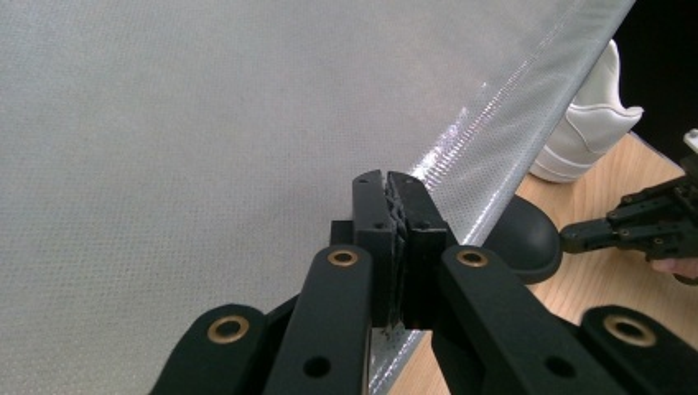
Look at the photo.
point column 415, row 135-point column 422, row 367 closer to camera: point column 415, row 135
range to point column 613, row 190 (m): 0.42
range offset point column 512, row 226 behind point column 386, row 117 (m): 0.15
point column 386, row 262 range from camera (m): 0.08
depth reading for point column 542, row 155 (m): 0.37
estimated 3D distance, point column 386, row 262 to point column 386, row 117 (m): 0.12
